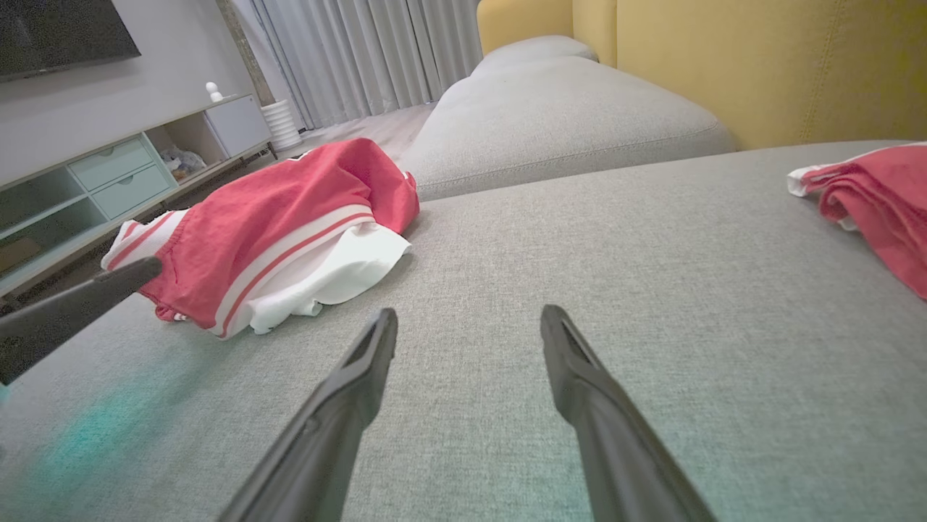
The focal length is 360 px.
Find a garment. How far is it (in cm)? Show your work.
Location: (275, 251)
Edges: (147, 297), (415, 192)
Apparent size = sqrt((415 - 147)^2 + (297 - 192)^2) = 288 px
Real size: about 19.7 cm
Depth = focal length * real size / apparent size = 360 * 19.7 / 288 = 24.6 cm
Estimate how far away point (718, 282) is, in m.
0.184
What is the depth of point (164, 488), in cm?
16.4
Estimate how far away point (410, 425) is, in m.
0.159
